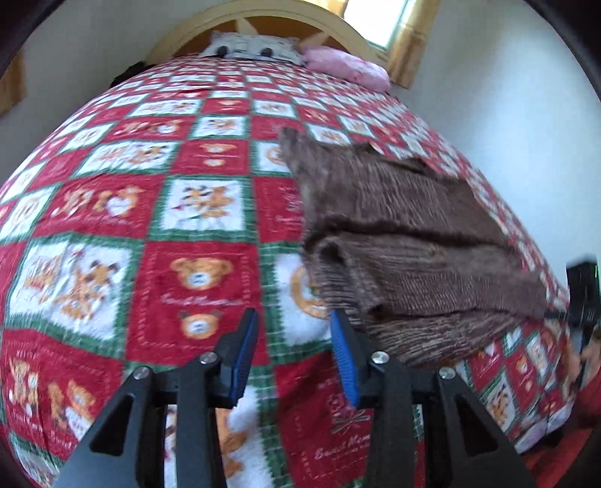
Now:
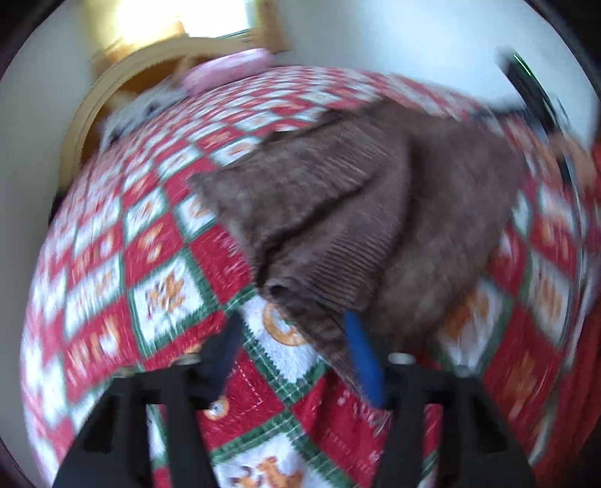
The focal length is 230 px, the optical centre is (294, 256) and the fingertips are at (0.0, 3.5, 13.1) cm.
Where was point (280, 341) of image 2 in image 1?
[298, 303]
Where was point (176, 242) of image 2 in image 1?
[241, 167]
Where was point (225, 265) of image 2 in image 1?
[280, 214]
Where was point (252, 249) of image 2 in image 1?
[316, 215]
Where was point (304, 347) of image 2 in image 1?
[316, 321]
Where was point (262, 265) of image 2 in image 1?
[317, 234]
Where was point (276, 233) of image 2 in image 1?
[341, 218]
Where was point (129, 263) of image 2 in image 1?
[184, 155]
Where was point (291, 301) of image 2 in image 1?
[334, 276]
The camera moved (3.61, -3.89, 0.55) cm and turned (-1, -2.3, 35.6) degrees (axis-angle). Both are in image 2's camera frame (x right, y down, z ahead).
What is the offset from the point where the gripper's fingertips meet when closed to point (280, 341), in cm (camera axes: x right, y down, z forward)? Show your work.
In image 1: (298, 303)
Lens distortion: small
Corrected for the turn = (298, 303) rotated by (1, 2.3, -35.6) degrees = (332, 285)
Disparity in y = 285 − 341 = -56 px
Pixels from centre = 285 − 256 = 29 px
Depth = (focal length × move down − pixels from centre × move ahead) / disparity = (230 × (-3.89) − 29 × 0.55) / (-56) = (-894.7 − 15.95) / (-56) = -910.65 / (-56) = 16.3 cm
Right of the camera ≈ -1.0 cm
Down from the camera ≈ 6.3 cm
From the fingertips = (right, down, depth) − fingertips = (-1.0, 6.3, 16.3) − (0.0, 3.5, 13.1) = (-1.0, 2.8, 3.2) cm
If I closed now, would that point be between the fingertips? no
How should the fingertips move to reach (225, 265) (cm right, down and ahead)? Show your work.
In image 1: (280, 214)
Lens distortion: small
Corrected for the turn = (280, 214) rotated by (1, 2.3, -35.6) degrees = (266, 223)
Disparity in y = 223 − 265 = -42 px
Pixels from centre = 223 − 256 = -33 px
Depth = (focal length × move down − pixels from centre × move ahead) / disparity = (230 × (-3.89) − (-33) × 0.55) / (-42) = (-894.7 − (-18.15)) / (-42) = -876.55 / (-42) = 20.9 cm
Right of the camera = (x − centre x) × depth / focal length = (225 − 294) × 20.9 / 230 = -6.3 cm
Down from the camera = (y − centre y) × depth / focal length = (265 − 256) × 20.9 / 230 = 0.8 cm
From the fingertips = (right, down, depth) − fingertips = (-6.3, 0.8, 20.9) − (0.0, 3.5, 13.1) = (-6.3, -2.7, 7.8) cm
If I closed now, would that point be between the fingertips? no
